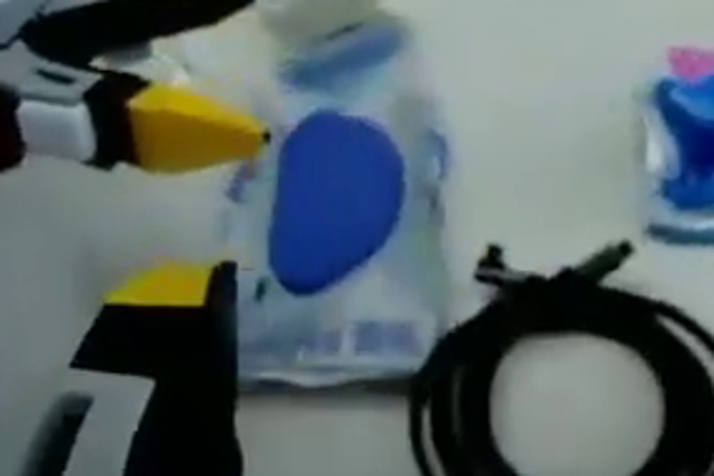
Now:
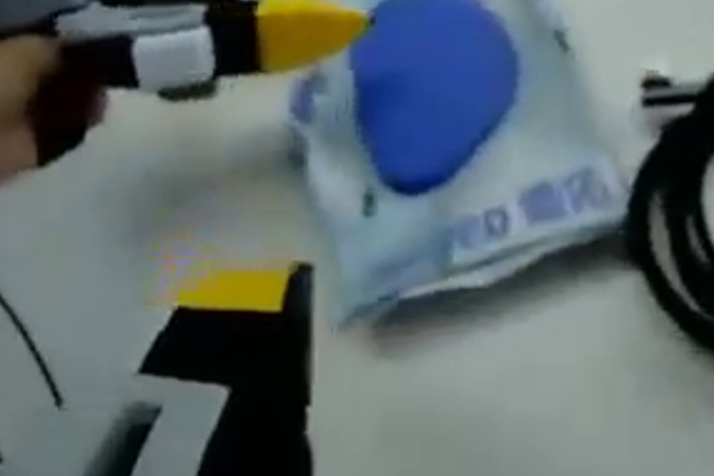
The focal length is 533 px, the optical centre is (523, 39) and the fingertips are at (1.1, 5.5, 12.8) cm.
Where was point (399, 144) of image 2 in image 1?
[289, 248]
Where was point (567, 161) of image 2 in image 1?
[400, 310]
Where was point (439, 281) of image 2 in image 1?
[282, 372]
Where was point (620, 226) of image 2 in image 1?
[410, 380]
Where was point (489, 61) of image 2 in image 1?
[378, 198]
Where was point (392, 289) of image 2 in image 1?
[254, 366]
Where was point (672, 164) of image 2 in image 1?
[473, 344]
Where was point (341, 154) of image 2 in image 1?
[253, 240]
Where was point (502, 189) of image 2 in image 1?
[346, 315]
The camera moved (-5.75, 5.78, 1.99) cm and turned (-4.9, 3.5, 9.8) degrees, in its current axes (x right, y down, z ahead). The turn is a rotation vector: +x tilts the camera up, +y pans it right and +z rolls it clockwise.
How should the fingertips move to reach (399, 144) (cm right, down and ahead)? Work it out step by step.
Match in image 1: (289, 248)
Lens distortion: too large to triangulate
Estimated depth ≈ 20.2 cm
Right of the camera ≈ -4.8 cm
Down from the camera ≈ 4.1 cm
Offset = (right, down, depth) − fingertips = (-4.8, 4.1, 20.2) − (1.1, 5.5, 12.8) = (-5.9, -1.4, 7.4) cm
Would closing now pinch that exact spot? no
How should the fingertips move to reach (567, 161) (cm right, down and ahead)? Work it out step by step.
Match in image 1: (400, 310)
Lens distortion: significant, but it mostly cancels in the depth
Corrected for the turn = (400, 310) rotated by (4.9, -3.5, -9.8) degrees = (414, 277)
Disparity in x = 414 − 567 = -153 px
Pixels from centre = 414 − 523 = -109 px
Depth = (focal length × move right − pixels from centre × move ahead) / disparity = (533 × (-5.75) − (-109) × 1.99) / (-153) = (-3064.75 − (-216.91)) / (-153) = -2847.84 / (-153) = 18.6 cm
Right of the camera = (x − centre x) × depth / focal length = (567 − 523) × 18.6 / 533 = 1.5 cm
Down from the camera = (y − centre y) × depth / focal length = (161 − 39) × 18.6 / 533 = 4.3 cm
Offset = (right, down, depth) − fingertips = (1.5, 4.3, 18.6) − (1.1, 5.5, 12.8) = (0.4, -1.2, 5.8) cm
Would closing now pinch that exact spot? no
